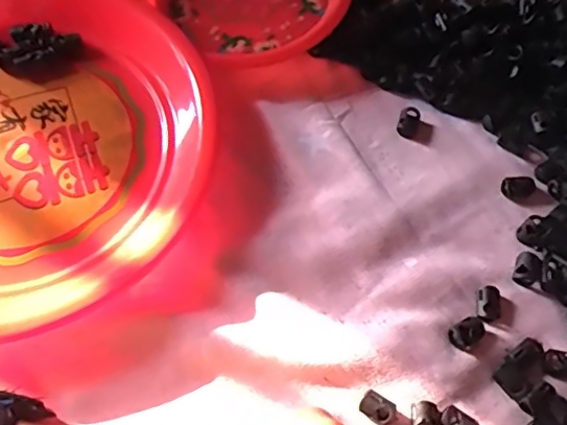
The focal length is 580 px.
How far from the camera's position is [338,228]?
1.184 ft

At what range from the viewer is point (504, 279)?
1.156ft

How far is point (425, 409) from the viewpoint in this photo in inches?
12.21

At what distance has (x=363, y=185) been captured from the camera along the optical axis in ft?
1.231

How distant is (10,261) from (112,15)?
0.176m

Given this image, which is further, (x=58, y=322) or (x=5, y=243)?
(x=5, y=243)

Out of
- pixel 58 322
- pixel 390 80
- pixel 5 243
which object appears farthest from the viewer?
pixel 390 80

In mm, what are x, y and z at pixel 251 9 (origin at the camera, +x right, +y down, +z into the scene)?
(-24, -150, 431)

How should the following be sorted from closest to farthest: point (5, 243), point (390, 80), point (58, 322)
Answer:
point (58, 322), point (5, 243), point (390, 80)

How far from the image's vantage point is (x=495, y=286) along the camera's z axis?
1.146ft

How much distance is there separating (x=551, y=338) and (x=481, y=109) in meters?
0.167

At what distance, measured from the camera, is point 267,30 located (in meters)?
0.426

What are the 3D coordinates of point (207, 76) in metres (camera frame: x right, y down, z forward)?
(-0.052, -0.092, 0.396)

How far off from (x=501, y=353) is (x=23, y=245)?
0.939 feet

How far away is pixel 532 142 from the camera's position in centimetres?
39.4

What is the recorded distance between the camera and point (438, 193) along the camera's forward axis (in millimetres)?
381

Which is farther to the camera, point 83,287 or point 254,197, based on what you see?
point 254,197

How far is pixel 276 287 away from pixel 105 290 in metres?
0.096

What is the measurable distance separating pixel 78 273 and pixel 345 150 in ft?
0.605

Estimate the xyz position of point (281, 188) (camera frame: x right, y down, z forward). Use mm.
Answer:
(-1, -16, 377)

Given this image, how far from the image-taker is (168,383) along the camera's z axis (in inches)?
12.50

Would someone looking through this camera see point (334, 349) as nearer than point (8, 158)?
Yes

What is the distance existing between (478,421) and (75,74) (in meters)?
0.333
